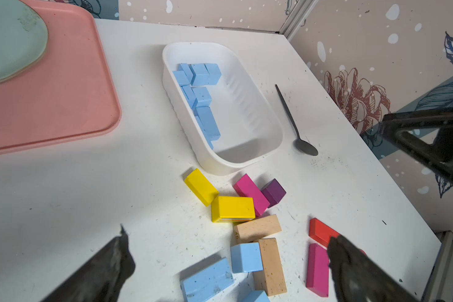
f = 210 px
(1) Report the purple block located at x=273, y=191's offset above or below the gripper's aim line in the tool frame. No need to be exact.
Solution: The gripper's vertical error to the purple block located at x=273, y=191, expressed in its own frame, is 15 centimetres down.
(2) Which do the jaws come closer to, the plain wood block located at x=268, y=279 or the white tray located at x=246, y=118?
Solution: It's the plain wood block that's closer.
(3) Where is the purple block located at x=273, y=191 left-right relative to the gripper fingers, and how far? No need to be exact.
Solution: Estimate: 7 centimetres to the right.
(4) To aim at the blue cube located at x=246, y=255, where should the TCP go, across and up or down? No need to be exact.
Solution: Translate 2 centimetres to the right and 17 centimetres down.
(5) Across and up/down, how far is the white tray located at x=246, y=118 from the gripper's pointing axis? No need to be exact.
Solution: To line the gripper up with the white tray located at x=246, y=118 in its own frame, it should move 4 centimetres to the right and 9 centimetres down.
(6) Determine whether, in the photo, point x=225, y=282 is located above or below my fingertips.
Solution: Point x=225, y=282 appears below the fingertips in the photo.
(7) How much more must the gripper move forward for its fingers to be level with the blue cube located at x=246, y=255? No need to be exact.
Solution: The blue cube located at x=246, y=255 is 11 centimetres ahead.
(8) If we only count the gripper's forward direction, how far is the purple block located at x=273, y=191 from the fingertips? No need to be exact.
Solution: Approximately 20 centimetres.
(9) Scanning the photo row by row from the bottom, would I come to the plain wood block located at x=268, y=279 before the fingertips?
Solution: Yes.
